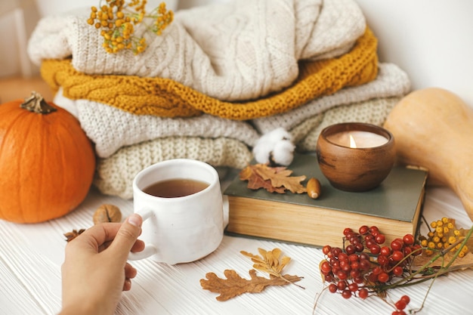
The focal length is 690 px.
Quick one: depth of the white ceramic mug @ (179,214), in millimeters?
647mm
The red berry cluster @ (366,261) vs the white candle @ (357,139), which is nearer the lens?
the red berry cluster
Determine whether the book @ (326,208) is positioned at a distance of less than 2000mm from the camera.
yes
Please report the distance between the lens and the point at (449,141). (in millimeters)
768mm
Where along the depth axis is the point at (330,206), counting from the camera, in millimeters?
690mm
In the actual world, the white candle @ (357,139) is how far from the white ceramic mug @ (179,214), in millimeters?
211mm
